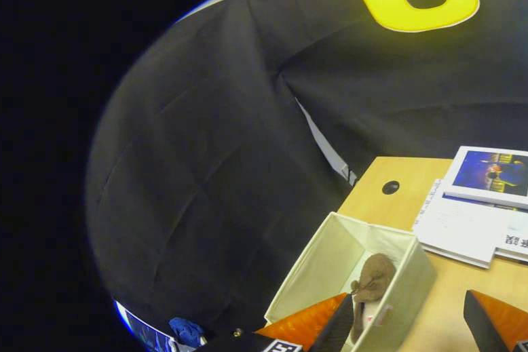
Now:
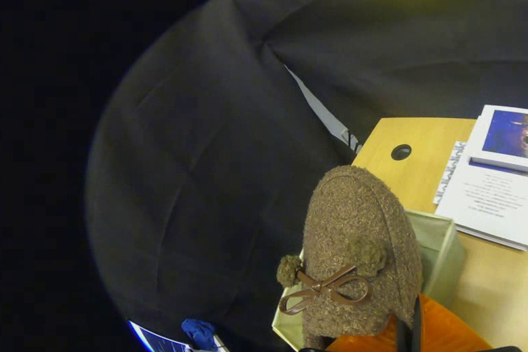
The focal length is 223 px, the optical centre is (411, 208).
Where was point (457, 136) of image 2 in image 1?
[436, 174]
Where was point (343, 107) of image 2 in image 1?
[345, 144]
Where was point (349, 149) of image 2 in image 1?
[347, 184]
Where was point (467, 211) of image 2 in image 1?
[436, 235]
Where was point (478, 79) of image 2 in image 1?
[458, 122]
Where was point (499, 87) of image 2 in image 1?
[475, 129]
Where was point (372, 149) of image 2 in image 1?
[367, 184]
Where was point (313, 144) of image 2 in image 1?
[315, 175]
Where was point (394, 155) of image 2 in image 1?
[385, 190]
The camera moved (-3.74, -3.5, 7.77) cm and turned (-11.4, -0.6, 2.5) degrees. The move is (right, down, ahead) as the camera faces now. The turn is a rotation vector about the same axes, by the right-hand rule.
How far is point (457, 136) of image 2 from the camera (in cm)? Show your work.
Match in image 1: (436, 174)
Lens distortion: too large to triangulate
Depth by eye ≈ 54.1 cm
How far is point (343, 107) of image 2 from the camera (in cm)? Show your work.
Match in image 1: (345, 144)
Lens distortion: too large to triangulate
Depth by eye ≈ 76.5 cm
